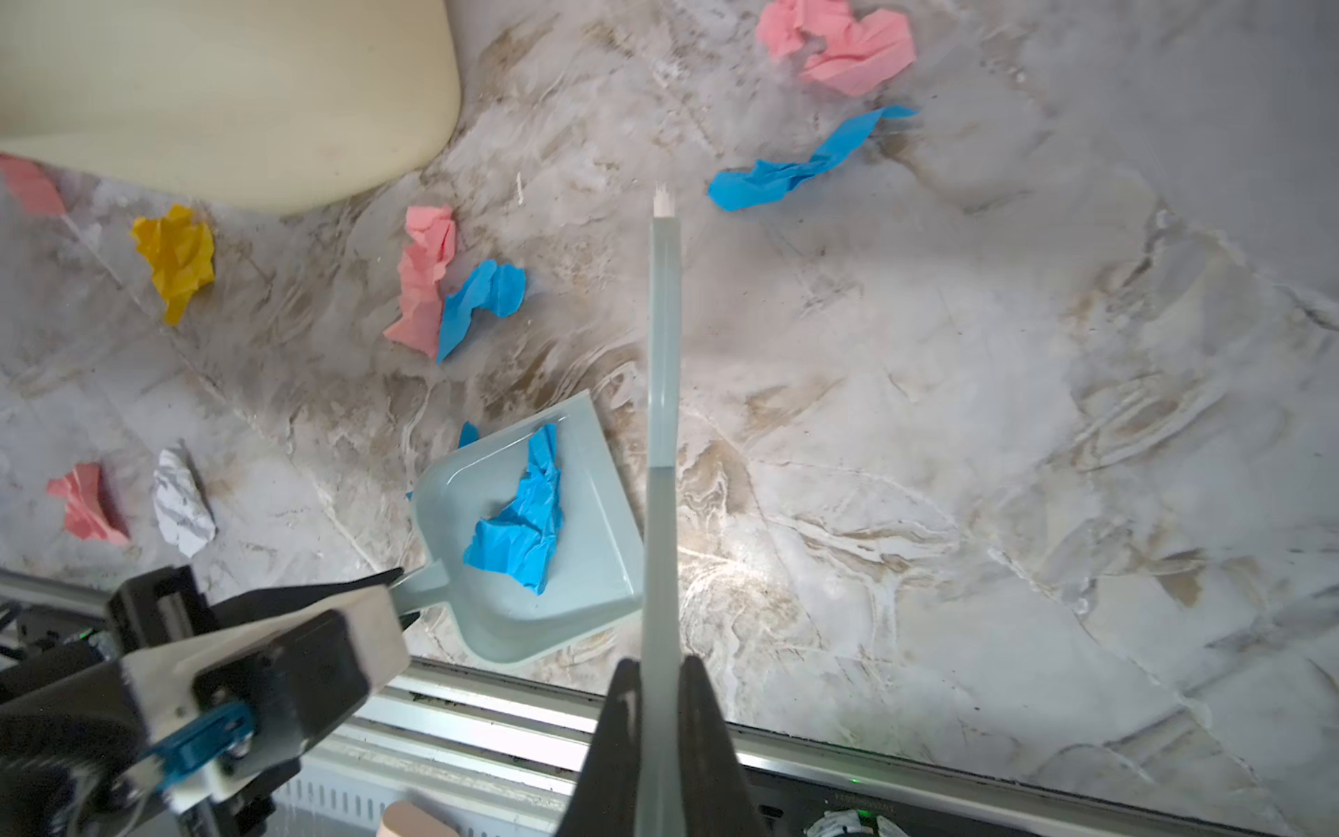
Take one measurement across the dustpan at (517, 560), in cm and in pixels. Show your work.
True size ≈ 12.6 cm
Opposite edges: (468, 444), (555, 648)
Size in pixels = √((555 − 468)² + (648 − 444)²) = 222 px
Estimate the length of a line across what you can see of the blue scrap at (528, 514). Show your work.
True size ≈ 7.5 cm
Opposite edges: (503, 573), (555, 451)
Size in pixels = √((555 − 503)² + (573 − 451)²) = 133 px
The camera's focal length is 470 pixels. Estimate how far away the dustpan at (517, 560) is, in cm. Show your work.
Depth = focal length × true size ÷ size in pixels = 470 × 12.6 ÷ 222 = 26.7 cm
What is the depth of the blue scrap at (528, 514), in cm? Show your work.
Depth = focal length × true size ÷ size in pixels = 470 × 7.5 ÷ 133 = 26.5 cm
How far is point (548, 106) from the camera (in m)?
0.284
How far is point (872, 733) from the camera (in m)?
0.283
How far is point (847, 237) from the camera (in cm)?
25.8
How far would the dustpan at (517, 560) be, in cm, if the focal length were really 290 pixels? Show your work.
Depth = focal length × true size ÷ size in pixels = 290 × 12.6 ÷ 222 = 16.5 cm
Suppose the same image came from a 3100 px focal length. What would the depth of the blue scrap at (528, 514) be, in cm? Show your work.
Depth = focal length × true size ÷ size in pixels = 3100 × 7.5 ÷ 133 = 174.8 cm
